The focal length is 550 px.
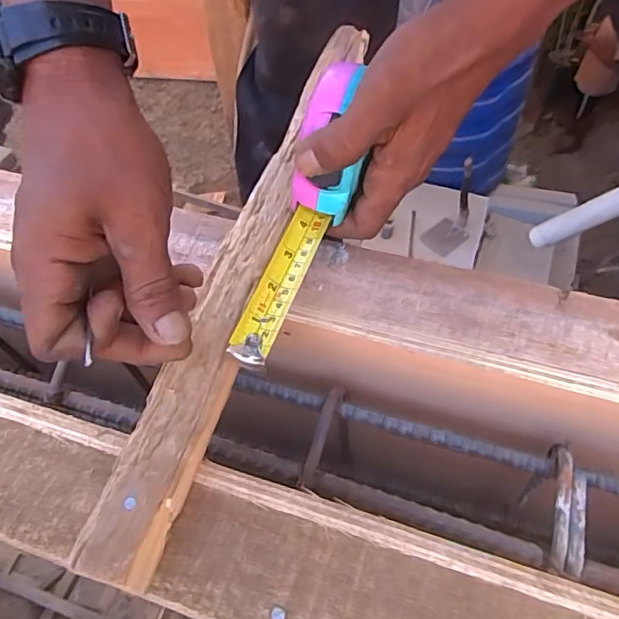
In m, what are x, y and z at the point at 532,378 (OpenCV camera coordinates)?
(0.126, 0.039, 0.313)

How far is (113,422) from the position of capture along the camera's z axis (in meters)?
0.365

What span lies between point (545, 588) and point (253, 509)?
5.56 inches

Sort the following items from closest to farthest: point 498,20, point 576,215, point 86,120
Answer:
point 86,120 → point 498,20 → point 576,215

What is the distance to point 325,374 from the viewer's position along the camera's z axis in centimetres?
38.1

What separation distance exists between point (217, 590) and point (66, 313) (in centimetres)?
14.6

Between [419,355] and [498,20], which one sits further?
[419,355]

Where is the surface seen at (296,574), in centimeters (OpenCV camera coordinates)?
(-0.6, 12.6, 26.2)

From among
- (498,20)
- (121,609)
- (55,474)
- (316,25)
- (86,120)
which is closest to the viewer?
(86,120)

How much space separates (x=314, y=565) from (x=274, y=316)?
127 millimetres

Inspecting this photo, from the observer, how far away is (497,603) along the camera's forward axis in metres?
0.251

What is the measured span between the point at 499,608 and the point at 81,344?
0.224 meters

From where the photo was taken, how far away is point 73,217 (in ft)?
0.749

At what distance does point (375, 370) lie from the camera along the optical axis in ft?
1.178

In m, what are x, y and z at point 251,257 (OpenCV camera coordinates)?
(-0.036, -0.032, 0.342)

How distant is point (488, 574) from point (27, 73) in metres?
0.302

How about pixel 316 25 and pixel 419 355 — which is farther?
pixel 316 25

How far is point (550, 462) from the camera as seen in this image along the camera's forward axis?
0.330 m

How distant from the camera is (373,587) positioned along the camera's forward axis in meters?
0.258

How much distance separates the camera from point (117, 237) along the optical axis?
0.240m

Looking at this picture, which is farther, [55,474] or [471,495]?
[471,495]

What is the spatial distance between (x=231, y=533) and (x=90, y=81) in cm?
21.8

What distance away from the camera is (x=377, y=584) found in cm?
25.8
